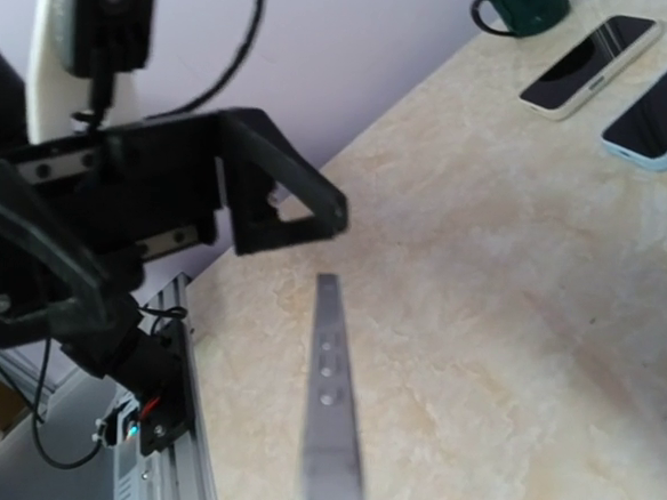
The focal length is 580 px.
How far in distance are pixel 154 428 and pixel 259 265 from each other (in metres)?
0.23

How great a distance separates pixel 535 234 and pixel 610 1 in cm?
35.2

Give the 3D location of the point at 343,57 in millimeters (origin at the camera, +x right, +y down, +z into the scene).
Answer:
(13, -256, 754)

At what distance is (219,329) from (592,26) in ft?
1.76

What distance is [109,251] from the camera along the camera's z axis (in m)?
0.23

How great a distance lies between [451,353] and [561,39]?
0.41 meters

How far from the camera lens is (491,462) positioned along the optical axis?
33.3 cm

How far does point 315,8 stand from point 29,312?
630 millimetres

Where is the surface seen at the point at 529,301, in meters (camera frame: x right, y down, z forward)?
(0.139, 0.037, 0.400)

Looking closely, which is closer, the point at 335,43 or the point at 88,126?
the point at 88,126

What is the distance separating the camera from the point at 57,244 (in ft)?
0.52

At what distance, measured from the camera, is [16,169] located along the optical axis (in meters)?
0.18

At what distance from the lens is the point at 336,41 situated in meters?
0.74

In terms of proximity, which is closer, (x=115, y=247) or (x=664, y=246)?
(x=115, y=247)

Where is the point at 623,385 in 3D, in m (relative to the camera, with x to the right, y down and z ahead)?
(0.168, 0.078, 0.313)

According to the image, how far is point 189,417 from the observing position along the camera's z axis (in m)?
0.55

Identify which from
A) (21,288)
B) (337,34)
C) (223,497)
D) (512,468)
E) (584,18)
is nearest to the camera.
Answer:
(21,288)

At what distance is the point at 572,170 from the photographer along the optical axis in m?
0.46

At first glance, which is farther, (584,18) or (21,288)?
(584,18)

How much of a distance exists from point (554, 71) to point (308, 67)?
0.32 metres

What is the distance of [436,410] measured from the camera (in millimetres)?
387

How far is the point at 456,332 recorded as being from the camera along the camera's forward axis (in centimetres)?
42.5

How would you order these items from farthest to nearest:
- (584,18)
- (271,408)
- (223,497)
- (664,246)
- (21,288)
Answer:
(584,18) > (271,408) > (223,497) > (664,246) > (21,288)
